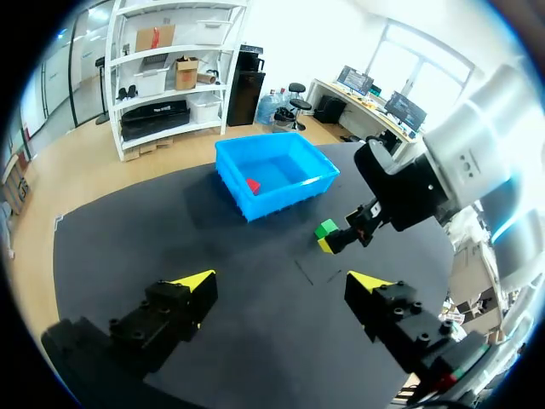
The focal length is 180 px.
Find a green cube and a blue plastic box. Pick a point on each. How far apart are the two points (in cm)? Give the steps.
Green cube: at (328, 226), depth ≈ 33.0 cm
Blue plastic box: at (292, 170), depth ≈ 44.6 cm
Gap across the image ≈ 14.2 cm
Depth gap = 44.6 - 33.0 = 11.6 cm
Distance = √(gap across the image² + depth gap²) = √(14.2² + 11.6²) = 18.3 cm
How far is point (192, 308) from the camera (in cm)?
7.1
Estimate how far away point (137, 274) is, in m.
0.197
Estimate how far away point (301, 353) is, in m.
0.200
